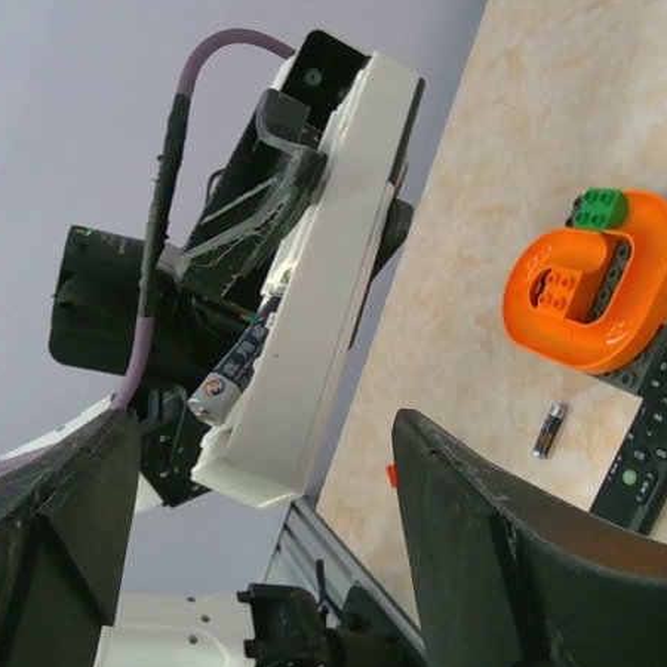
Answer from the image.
- Which way must you shift to be aligned with the green brick: left or right?
- Right.
- how much left or right till im lined up with the battery at (224, 384)
- Left by 10 mm.
- If the gripper moves 500 mm in the direction it points, is it still short of the green brick, or not?
- No.
